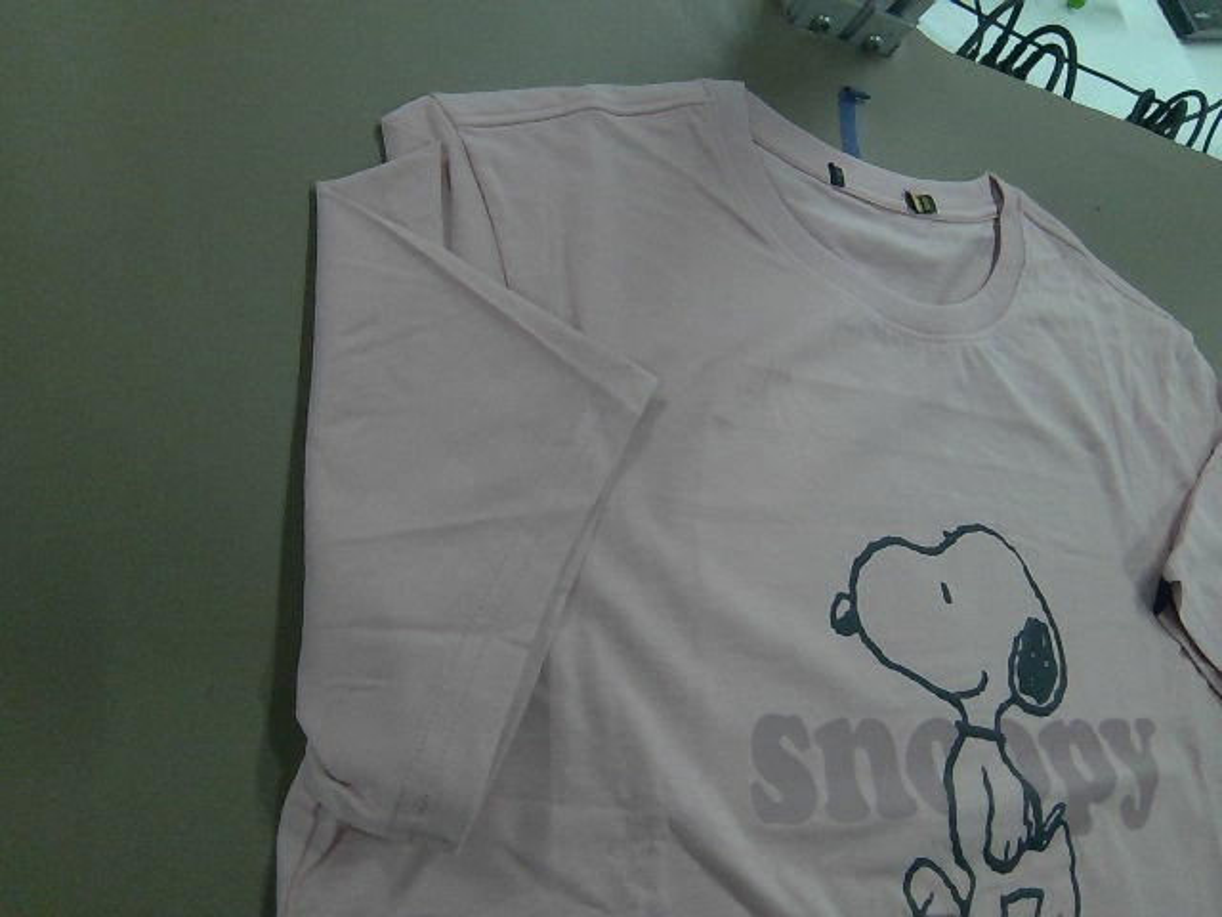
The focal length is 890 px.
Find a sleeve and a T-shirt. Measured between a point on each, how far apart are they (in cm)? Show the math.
Sleeve: pixel (468, 428), depth ~ 28.9 cm
T-shirt: pixel (766, 488), depth ~ 33.4 cm
Gap across the image ~ 10.7 cm
Depth gap = 33.4 - 28.9 = 4.5 cm
Straight-line distance = sqrt(gap across the image**2 + depth gap**2) = sqrt(10.7**2 + 4.5**2) = 11.6 cm
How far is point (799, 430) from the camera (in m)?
0.351
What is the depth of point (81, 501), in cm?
23.4
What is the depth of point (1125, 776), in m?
0.369
